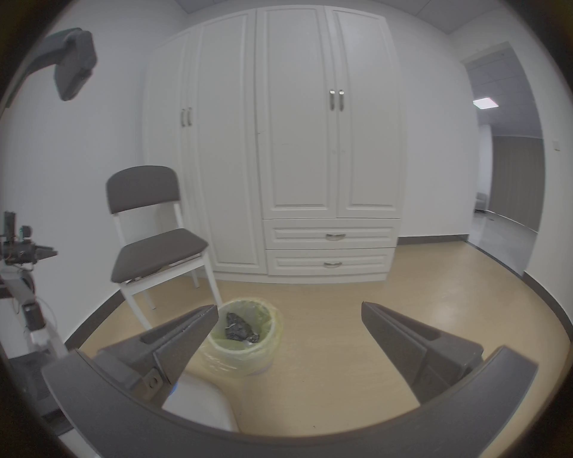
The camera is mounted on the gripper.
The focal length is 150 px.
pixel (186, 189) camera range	0.795 m
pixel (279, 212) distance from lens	0.810 m
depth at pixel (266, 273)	0.954 m
